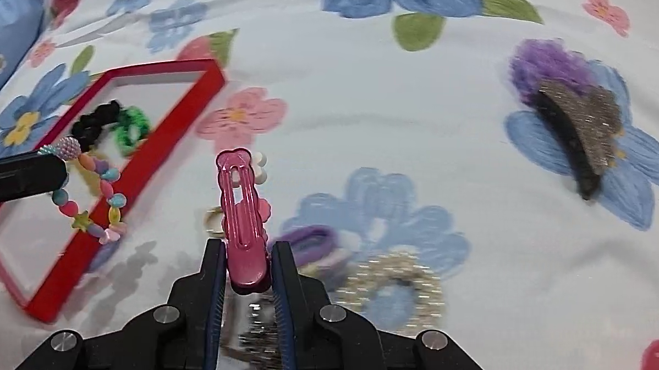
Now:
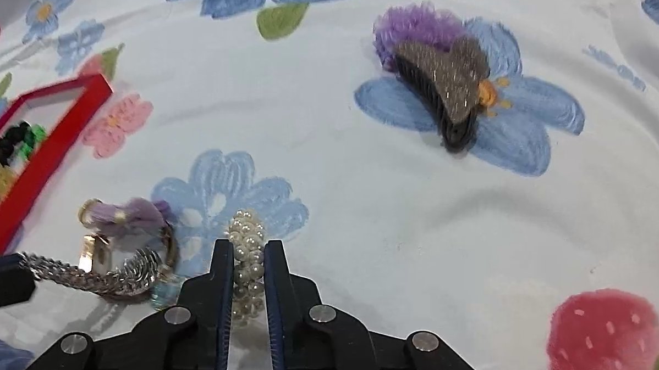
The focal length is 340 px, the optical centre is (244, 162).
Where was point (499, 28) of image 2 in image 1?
[614, 74]
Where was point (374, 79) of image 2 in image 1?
[517, 113]
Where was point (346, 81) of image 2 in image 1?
[492, 110]
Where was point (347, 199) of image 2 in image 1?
[503, 237]
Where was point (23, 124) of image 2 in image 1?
[114, 103]
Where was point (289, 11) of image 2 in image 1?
[426, 22]
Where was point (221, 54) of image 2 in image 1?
[358, 57]
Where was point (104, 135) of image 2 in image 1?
[225, 129]
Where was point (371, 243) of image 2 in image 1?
[522, 282]
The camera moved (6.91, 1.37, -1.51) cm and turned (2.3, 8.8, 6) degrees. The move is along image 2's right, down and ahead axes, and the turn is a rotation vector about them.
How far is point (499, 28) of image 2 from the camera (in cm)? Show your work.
Match in image 1: (614, 74)
Lens distortion: too large to triangulate
Estimated depth ≈ 22.0 cm
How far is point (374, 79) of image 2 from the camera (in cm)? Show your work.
Match in image 1: (517, 113)
Lens distortion: too large to triangulate
Estimated depth ≈ 23.4 cm
